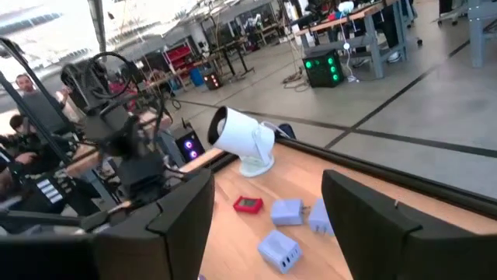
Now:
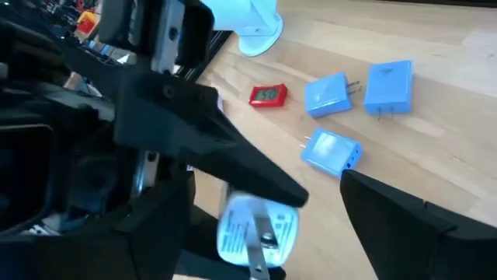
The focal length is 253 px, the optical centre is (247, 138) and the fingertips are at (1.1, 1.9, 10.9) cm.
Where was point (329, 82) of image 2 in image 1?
[290, 202]
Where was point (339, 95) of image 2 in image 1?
[294, 212]
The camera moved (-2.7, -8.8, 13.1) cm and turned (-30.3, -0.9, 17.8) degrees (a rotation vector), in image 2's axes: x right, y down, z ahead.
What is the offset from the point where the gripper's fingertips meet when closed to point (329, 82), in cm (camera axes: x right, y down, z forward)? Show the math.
In image 1: (290, 202)
Lens distortion: small
Corrected for the turn = (290, 202) rotated by (30.3, 0.9, -17.8) degrees = (292, 49)
Disparity in x = 292 - 329 = -37 px
Pixels from centre = 292 - 247 = 45 px
Depth = (focal length * move right - pixels from centre * move ahead) / disparity = (253 * (-2.7) - 45 * 13.1) / (-37) = (-683.1 - 589.5) / (-37) = -1272.6 / (-37) = 34.4 cm
Right of the camera = (x - centre x) * depth / focal length = (329 - 247) * 34.4 / 253 = 11.1 cm
Down from the camera = (y - centre y) * depth / focal length = (82 - 138) * 34.4 / 253 = -7.6 cm
Offset = (right, down, depth) - fingertips = (11.1, -7.6, 34.4) - (1.1, 1.9, 10.9) = (10.0, -9.5, 23.5) cm
Is that point where the fingertips would close? no
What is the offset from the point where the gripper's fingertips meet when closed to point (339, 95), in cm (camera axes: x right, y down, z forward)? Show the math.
In image 1: (294, 212)
Lens distortion: small
Corrected for the turn = (294, 212) rotated by (30.3, 0.9, -17.8) degrees = (298, 58)
Disparity in x = 298 - 339 = -41 px
Pixels from centre = 298 - 247 = 51 px
Depth = (focal length * move right - pixels from centre * move ahead) / disparity = (253 * (-2.7) - 51 * 13.1) / (-41) = (-683.1 - 668.1) / (-41) = -1351.2 / (-41) = 33.0 cm
Right of the camera = (x - centre x) * depth / focal length = (339 - 247) * 33.0 / 253 = 12.0 cm
Down from the camera = (y - centre y) * depth / focal length = (95 - 138) * 33.0 / 253 = -5.6 cm
Offset = (right, down, depth) - fingertips = (12.0, -5.6, 33.0) - (1.1, 1.9, 10.9) = (10.9, -7.5, 22.1) cm
Is that point where the fingertips would close? no
